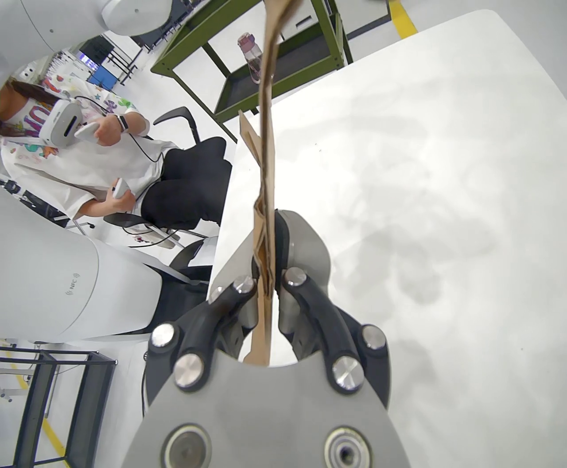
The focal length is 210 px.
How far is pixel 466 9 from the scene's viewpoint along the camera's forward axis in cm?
102.5

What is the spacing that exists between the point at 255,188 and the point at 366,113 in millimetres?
267

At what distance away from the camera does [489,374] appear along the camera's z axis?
18.1 centimetres

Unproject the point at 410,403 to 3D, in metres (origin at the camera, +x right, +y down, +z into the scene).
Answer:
(0.147, 0.201, 0.209)

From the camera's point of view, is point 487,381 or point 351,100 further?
point 351,100

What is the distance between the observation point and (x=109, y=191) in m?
0.729

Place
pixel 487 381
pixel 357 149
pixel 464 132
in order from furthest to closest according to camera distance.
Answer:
pixel 357 149, pixel 464 132, pixel 487 381

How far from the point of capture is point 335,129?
409mm

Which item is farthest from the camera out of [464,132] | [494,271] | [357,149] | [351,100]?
[351,100]

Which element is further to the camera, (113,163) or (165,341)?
(113,163)

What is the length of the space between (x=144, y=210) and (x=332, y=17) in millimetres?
1024

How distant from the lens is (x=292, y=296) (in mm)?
78

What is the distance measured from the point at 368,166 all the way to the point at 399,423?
342mm

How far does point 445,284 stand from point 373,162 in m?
0.206

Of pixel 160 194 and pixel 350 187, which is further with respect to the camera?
pixel 160 194

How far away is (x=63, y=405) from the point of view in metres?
1.557

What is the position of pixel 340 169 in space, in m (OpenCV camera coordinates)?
(0.114, -0.090, 0.373)

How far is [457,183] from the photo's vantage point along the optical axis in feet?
0.861

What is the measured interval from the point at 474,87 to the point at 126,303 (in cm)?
74.4

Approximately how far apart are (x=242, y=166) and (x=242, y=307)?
19.55 inches

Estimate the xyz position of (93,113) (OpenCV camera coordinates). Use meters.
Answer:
(-0.638, -0.373, 0.702)

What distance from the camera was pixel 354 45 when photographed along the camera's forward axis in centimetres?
130.2

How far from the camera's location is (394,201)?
30.1cm
